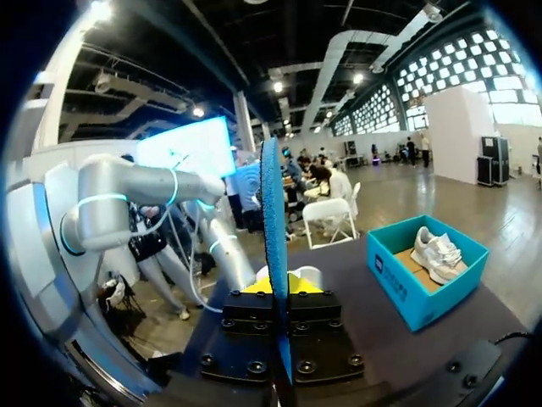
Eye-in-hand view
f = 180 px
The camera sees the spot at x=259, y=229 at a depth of 351.6 cm.
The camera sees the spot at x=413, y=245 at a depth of 59.7 cm.
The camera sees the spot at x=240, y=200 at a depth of 328.6 cm.
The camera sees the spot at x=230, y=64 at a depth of 403.4 cm.
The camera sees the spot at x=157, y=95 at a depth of 371.5 cm.
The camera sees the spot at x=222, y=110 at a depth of 580.1 cm.
